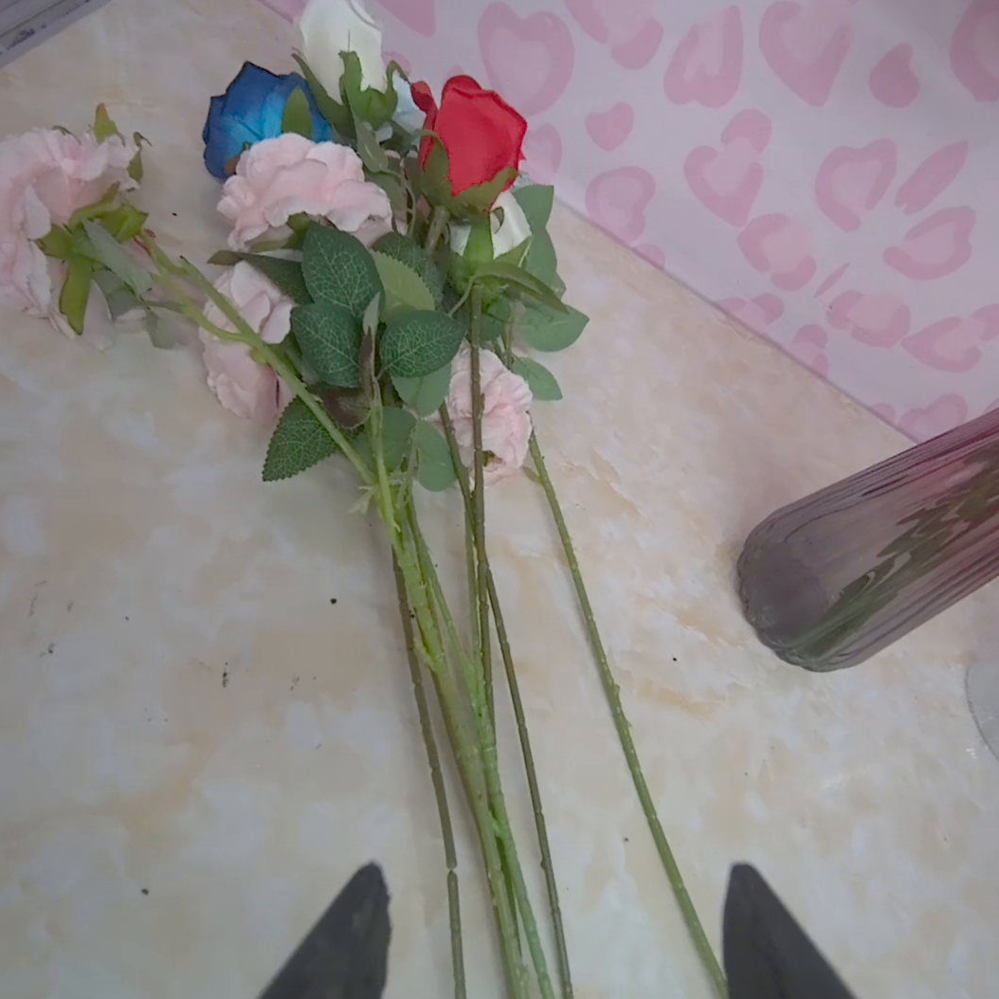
Operator: If the stem at 609,686 were nudged slightly to the right in the image, would the gap between it and the dark blue bloom at 244,121 in the photo shrink?
Robot: no
Operator: Suppose a straight sweep across the picture passes the red rose at 477,125 and then the pale pink flower at 294,176. Does it end on the right or left side?
Robot: left
Operator: Suppose the image is mirrored top-to-bottom; is the stem at 609,686 then positioned lower in it than the pale pink flower at 294,176?
Robot: no
Operator: Looking at the front of a transparency of this image, is the red rose at 477,125 on the right or left of the vase at 875,552?
Robot: left
Operator: If the dark blue bloom at 244,121 swapped spots with whatever lies at the centre of the frame, would the centre item head left or right?
Robot: left
Operator: For someone facing the camera, would it be right to tell them the vase at 875,552 is on their right compared to the pale pink flower at 294,176?
Robot: no
